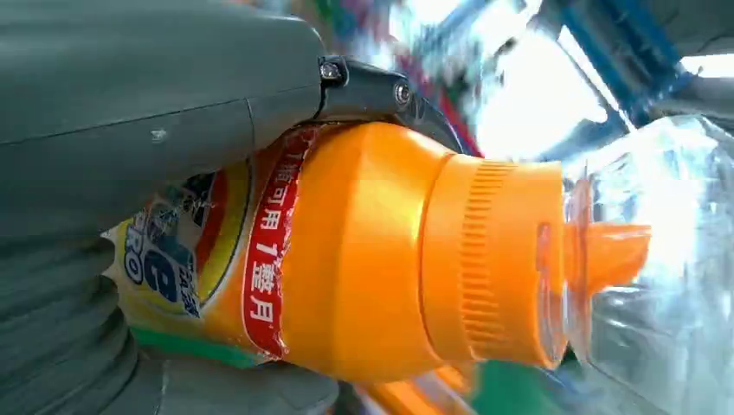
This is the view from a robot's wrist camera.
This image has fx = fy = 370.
[request] How far from the camera would you say the spot at (402,394) is? I need it in cm.
[reply] It's roughly 40.3 centimetres from the lens.
